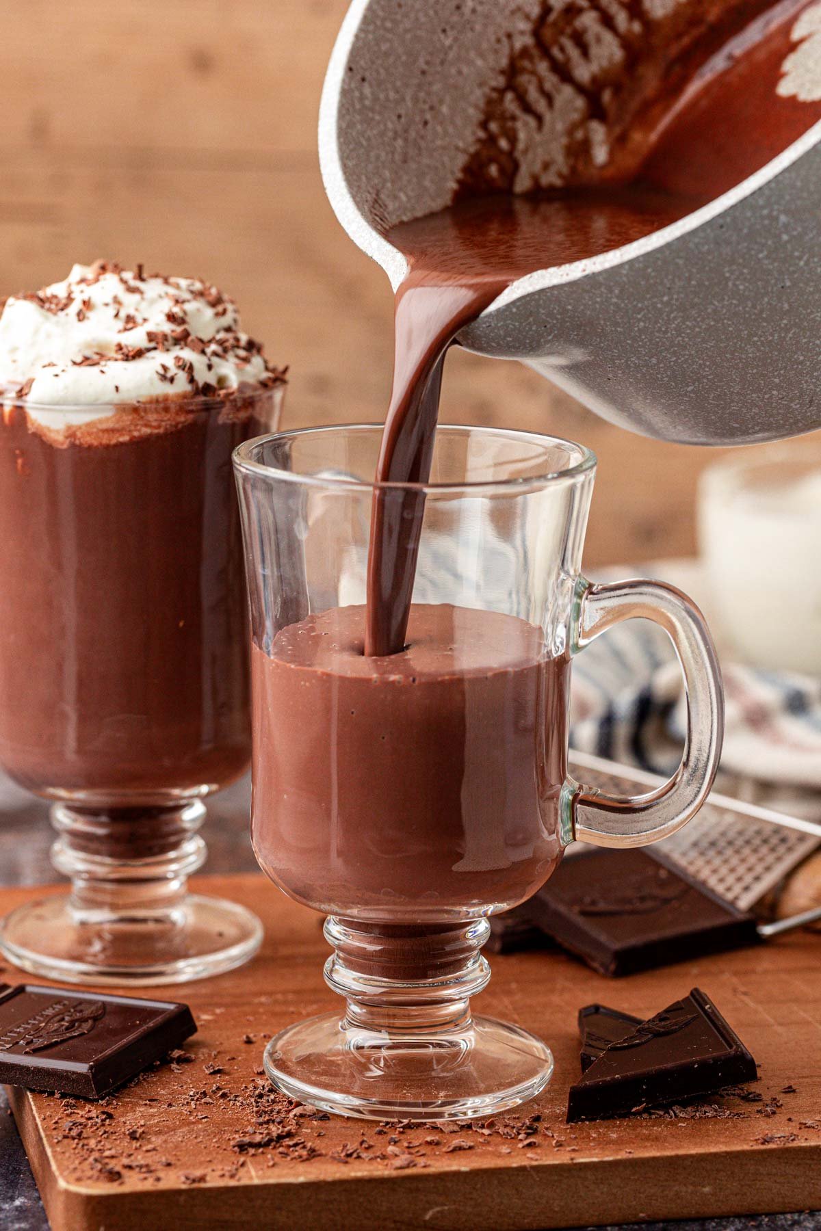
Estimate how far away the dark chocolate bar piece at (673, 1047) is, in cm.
96.0
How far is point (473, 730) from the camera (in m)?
0.954
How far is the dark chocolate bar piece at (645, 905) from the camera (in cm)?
105.0
